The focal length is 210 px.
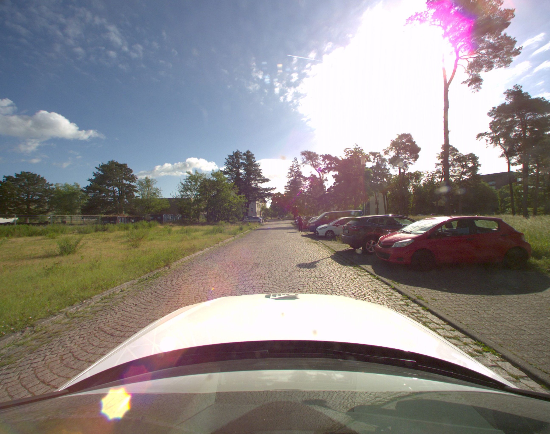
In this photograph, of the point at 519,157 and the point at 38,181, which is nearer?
the point at 519,157

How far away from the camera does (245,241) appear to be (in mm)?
12862

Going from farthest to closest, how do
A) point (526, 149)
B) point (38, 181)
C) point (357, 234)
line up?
point (38, 181) > point (526, 149) > point (357, 234)

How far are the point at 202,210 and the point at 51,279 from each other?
32.7 metres

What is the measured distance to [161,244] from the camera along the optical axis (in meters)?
11.6

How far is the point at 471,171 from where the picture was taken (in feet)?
180

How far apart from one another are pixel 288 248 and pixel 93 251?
9.27 metres

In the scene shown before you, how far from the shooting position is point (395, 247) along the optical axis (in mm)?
5990

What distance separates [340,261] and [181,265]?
5.43m

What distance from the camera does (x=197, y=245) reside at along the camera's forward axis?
34.0ft

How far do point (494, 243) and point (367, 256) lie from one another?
137 inches

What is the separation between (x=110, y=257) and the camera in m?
7.76

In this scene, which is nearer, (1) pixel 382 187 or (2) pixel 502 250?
(2) pixel 502 250

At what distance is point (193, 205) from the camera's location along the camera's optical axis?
36.7 meters

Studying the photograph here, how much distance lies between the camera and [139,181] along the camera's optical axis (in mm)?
62614

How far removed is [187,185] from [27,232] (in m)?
25.7

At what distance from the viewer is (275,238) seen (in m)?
14.0

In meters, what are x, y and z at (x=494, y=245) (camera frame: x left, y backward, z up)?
(-5.96, -5.69, -0.82)

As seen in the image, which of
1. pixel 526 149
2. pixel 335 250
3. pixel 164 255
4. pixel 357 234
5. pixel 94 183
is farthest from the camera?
pixel 94 183

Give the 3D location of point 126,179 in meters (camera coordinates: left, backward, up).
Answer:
(47.53, -64.15, 11.30)

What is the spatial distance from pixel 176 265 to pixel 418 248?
7425mm

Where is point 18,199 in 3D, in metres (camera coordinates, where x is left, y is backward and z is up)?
(74.35, -58.84, 4.55)

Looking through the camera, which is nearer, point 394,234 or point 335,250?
point 394,234
